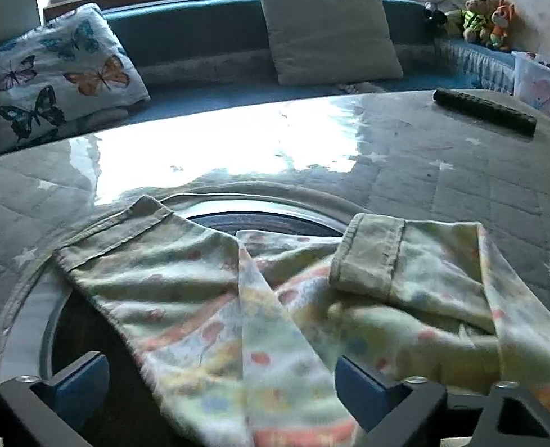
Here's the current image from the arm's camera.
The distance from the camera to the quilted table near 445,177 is 388 mm.
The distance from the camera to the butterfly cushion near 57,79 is 1287 mm.
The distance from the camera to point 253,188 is 365 mm.
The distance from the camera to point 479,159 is 427 mm.
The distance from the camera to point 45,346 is 221 mm.
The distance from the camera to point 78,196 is 357 mm.
